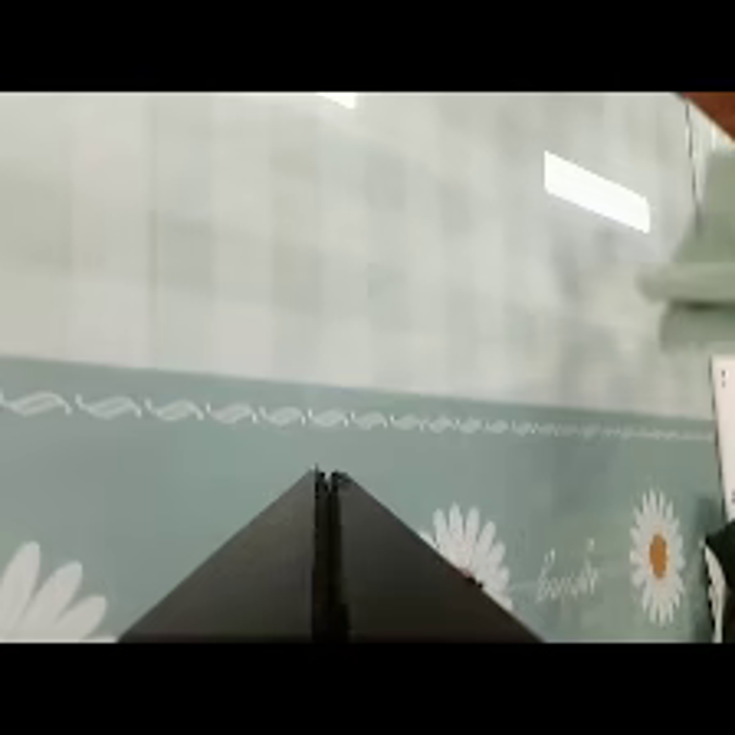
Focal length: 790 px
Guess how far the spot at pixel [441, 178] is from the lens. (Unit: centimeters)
55.3 cm
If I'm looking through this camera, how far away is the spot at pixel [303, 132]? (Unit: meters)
0.460 m
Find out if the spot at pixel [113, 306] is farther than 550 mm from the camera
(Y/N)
N
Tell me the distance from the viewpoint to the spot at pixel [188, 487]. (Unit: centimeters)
38.1 cm
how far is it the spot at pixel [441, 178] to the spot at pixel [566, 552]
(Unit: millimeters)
307 mm
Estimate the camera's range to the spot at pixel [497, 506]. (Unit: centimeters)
56.4 cm
